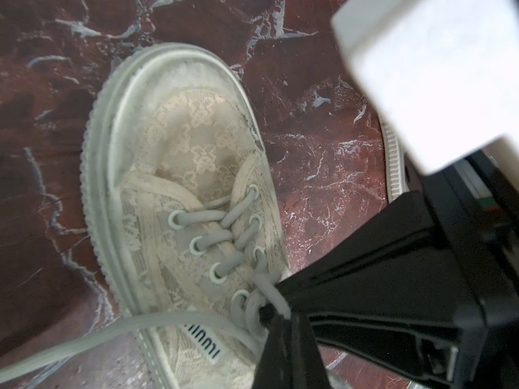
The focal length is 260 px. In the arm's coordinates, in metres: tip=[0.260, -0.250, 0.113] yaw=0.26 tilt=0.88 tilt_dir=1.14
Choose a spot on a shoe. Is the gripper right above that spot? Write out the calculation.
Shoe: at (180, 204)
Spot straight below the gripper: (254, 308)
Gap right in the picture ≈ -0.026 m
Gap up in the picture ≈ 0.043 m
Picture right, in the arm's axes = (cos(yaw), sin(yaw)) = (cos(0.26), sin(0.26)) = (0.966, 0.257)
Picture up, in the arm's axes = (-sin(yaw), cos(yaw)) = (-0.257, 0.966)
Move = gap right × picture right + gap up × picture up = -0.026 × (0.966, 0.257) + 0.043 × (-0.257, 0.966) = (-0.036, 0.035) m
Goal = tip + move = (0.260, -0.250) + (-0.036, 0.035) = (0.224, -0.215) m
Length of the move = √((-0.036)² + 0.035²) = 0.050 m
Lined up (within 0.02 m)? 0.050 ≥ 0.02, so no
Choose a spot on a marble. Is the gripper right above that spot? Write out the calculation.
Marble: at (31, 14)
Spot straight below the gripper: (254, 308)
Gap right in the picture ≈ -0.094 m
Gap up in the picture ≈ 0.136 m
Picture right, in the arm's axes = (cos(yaw), sin(yaw)) = (cos(0.26), sin(0.26)) = (0.966, 0.257)
Picture up, in the arm's axes = (-sin(yaw), cos(yaw)) = (-0.257, 0.966)
Move = gap right × picture right + gap up × picture up = -0.094 × (0.966, 0.257) + 0.136 × (-0.257, 0.966) = (-0.126, 0.107) m
Goal = tip + move = (0.260, -0.250) + (-0.126, 0.107) = (0.134, -0.143) m
Length of the move = √((-0.126)² + 0.107²) = 0.165 m
Lined up (within 0.02 m)? 0.165 ≥ 0.02, so no
